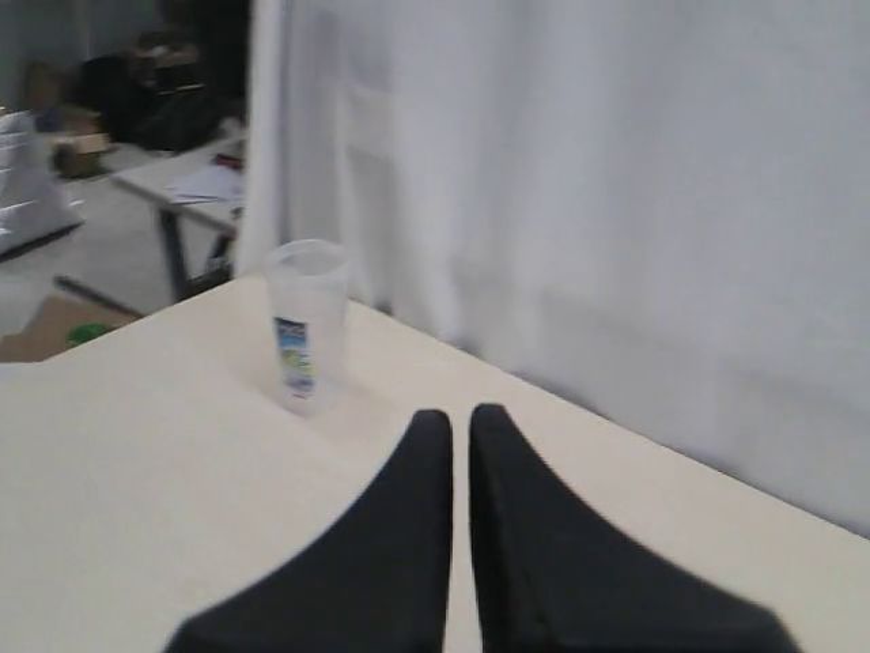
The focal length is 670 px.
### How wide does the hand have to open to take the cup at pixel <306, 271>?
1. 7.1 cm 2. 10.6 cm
1. 7.1 cm

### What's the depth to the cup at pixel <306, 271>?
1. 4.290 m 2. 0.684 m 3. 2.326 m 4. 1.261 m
2. 0.684 m

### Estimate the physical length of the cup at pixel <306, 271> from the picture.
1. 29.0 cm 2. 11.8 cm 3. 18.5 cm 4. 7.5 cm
3. 18.5 cm

